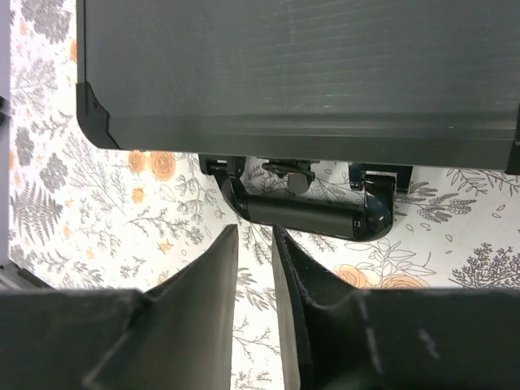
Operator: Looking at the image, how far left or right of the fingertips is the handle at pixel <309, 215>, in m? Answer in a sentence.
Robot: Lining my fingers up with the handle at pixel <309, 215> takes a sideways move of 0.040m to the right.
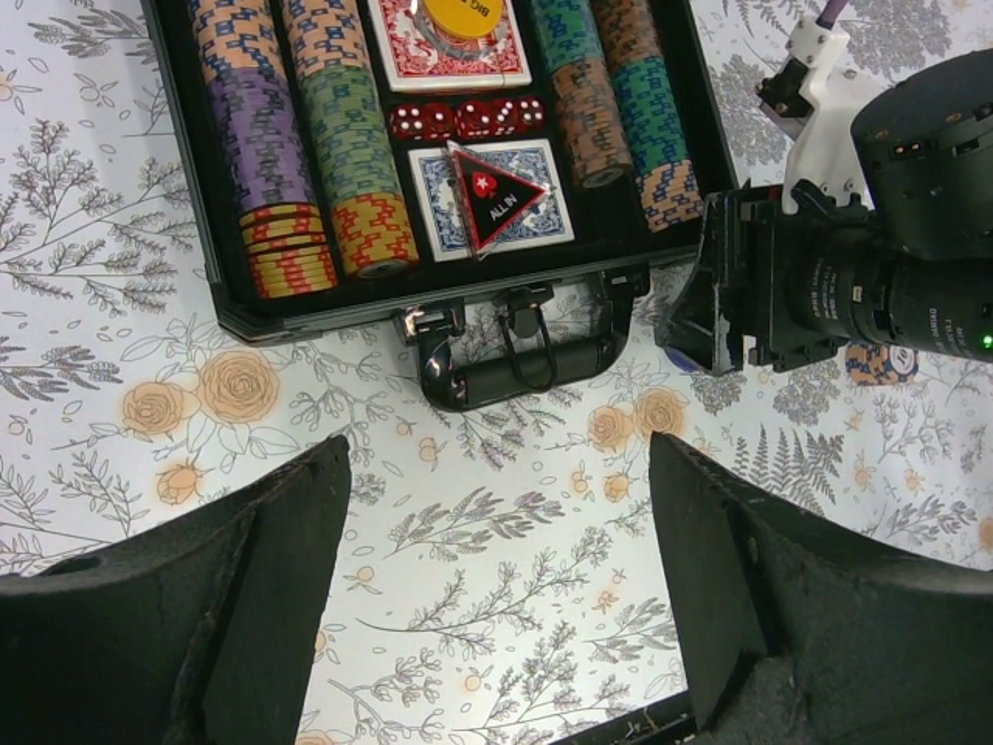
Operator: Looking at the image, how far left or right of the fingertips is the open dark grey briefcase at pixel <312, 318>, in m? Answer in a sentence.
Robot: Lining my fingers up with the open dark grey briefcase at pixel <312, 318> takes a sideways move of 0.088m to the left.
